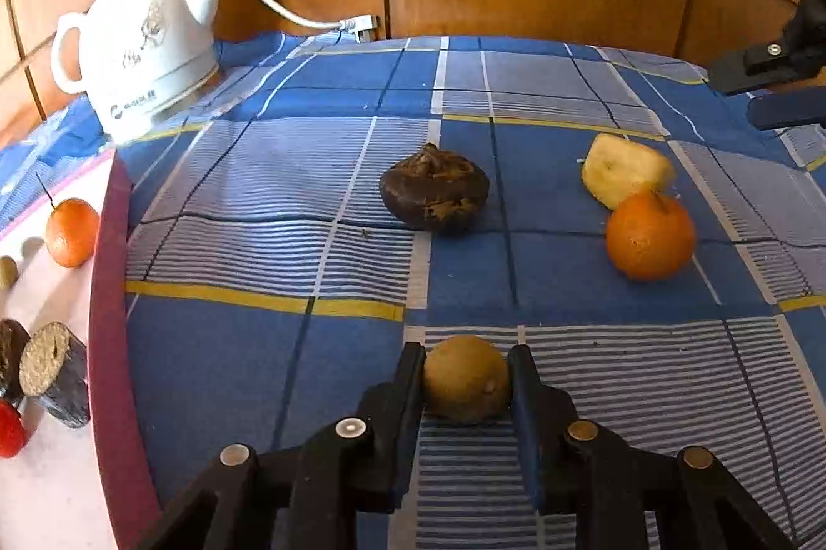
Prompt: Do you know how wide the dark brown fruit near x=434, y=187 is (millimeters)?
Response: 46 mm

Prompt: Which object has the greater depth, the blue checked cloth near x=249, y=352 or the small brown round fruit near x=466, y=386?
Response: the blue checked cloth

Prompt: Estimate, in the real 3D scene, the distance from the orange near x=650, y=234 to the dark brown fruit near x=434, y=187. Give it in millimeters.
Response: 89 mm

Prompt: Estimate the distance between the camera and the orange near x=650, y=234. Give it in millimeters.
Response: 137 mm

